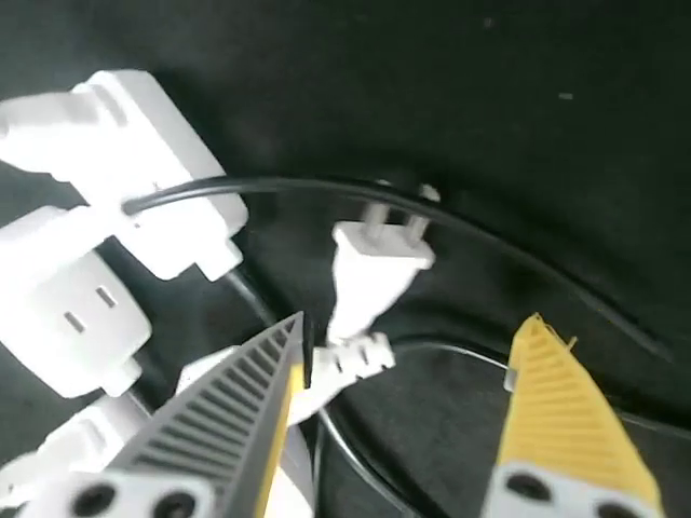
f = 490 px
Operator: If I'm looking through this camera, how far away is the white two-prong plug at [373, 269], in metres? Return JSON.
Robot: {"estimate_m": 0.120}
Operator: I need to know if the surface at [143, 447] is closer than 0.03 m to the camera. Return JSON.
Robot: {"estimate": false}
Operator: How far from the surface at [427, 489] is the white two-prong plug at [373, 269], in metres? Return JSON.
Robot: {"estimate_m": 0.081}
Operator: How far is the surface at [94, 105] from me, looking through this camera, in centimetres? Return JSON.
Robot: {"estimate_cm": 11.6}
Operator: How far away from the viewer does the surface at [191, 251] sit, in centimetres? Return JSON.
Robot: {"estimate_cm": 13.2}
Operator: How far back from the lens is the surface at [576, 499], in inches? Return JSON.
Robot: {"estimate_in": 2.8}
